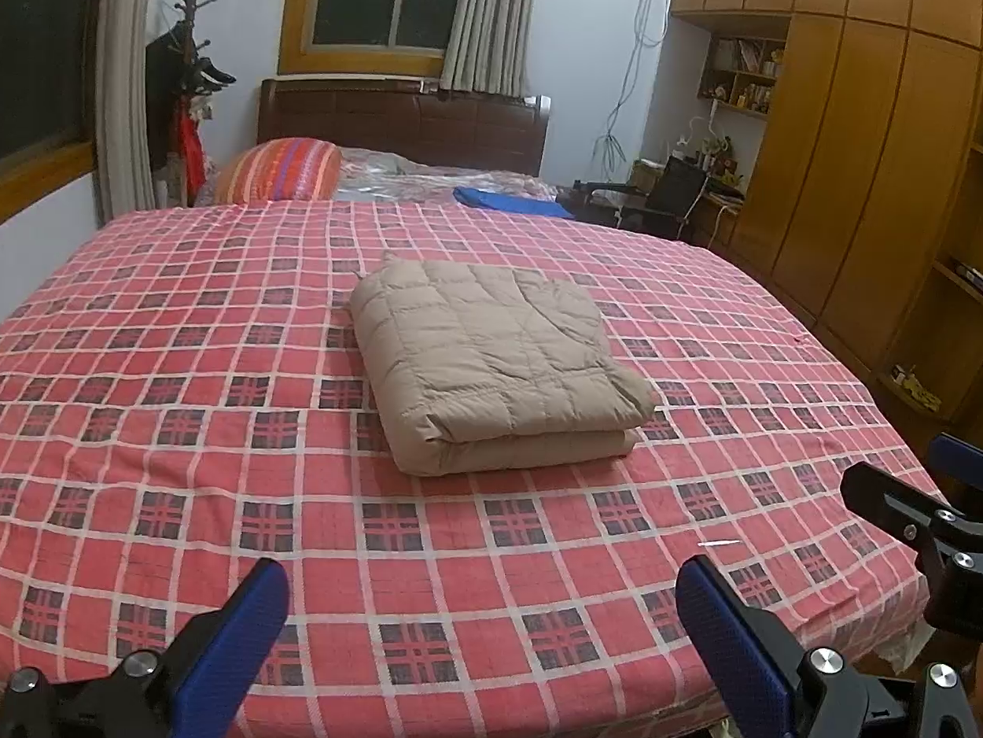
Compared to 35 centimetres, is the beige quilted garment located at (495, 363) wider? Nope
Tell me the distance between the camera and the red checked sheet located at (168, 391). 41.6 centimetres
